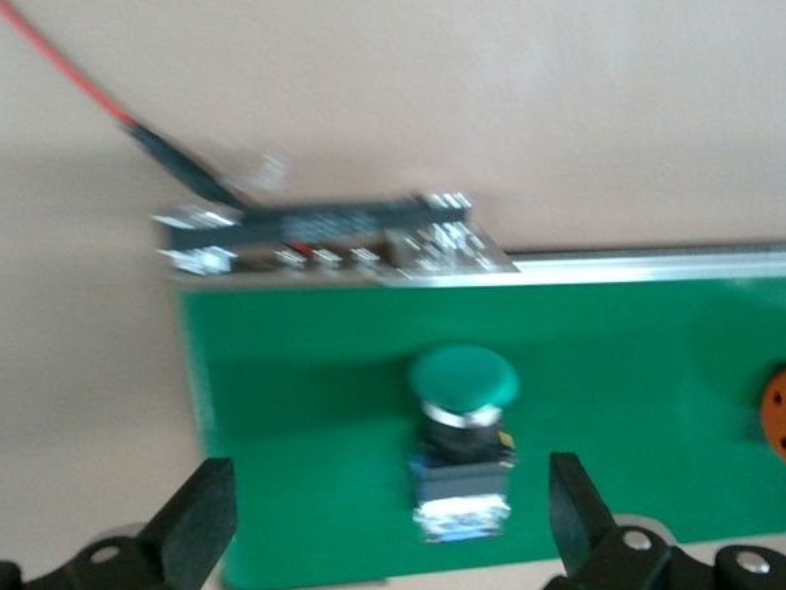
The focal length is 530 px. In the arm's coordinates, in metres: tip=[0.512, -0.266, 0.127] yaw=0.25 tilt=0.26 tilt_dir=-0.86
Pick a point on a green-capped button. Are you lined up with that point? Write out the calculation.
Green-capped button: at (459, 377)
Spot straight below the gripper: (386, 372)
Gap right in the image: about 0.029 m
Gap up in the image: about 0.000 m
Image right, in the arm's axes = (cos(yaw), sin(yaw)) = (cos(0.25), sin(0.25)) = (0.969, 0.247)
Image up, in the arm's axes = (-sin(yaw), cos(yaw)) = (-0.247, 0.969)
Move = gap right * image right + gap up * image up = 0.029 * (0.969, 0.247) + 0.000 * (-0.247, 0.969) = (0.028, 0.007) m
New position = tip + move = (0.512, -0.266) + (0.028, 0.007) = (0.540, -0.259) m
Length of the move = sqrt(0.028^2 + 0.007^2) = 0.029 m
Lined up (within 0.02 m)? 0.029 >= 0.02, so no
